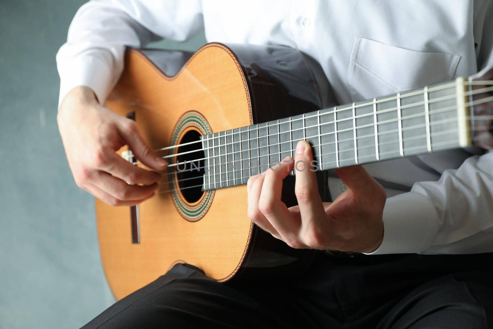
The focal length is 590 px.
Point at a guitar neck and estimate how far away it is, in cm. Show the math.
Pixel: (344, 133)
Endpoints: (206, 161), (466, 111)
Span in pixels = sqrt((466 - 206)^2 + (161 - 111)^2) = 265 px
Actual span: about 31.9 cm
Depth = focal length * actual span / span in pixels = 590 * 31.9 / 265 = 71.0 cm
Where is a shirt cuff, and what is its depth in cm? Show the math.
Pixel: (408, 224)
Endpoints: (390, 253), (425, 197)
Span in pixels = sqrt((425 - 390)^2 + (253 - 197)^2) = 66 px
Actual span: about 10.2 cm
Depth = focal length * actual span / span in pixels = 590 * 10.2 / 66 = 91.2 cm
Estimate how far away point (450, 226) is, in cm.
92.2
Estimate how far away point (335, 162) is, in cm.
73.2
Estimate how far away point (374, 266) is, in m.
0.967
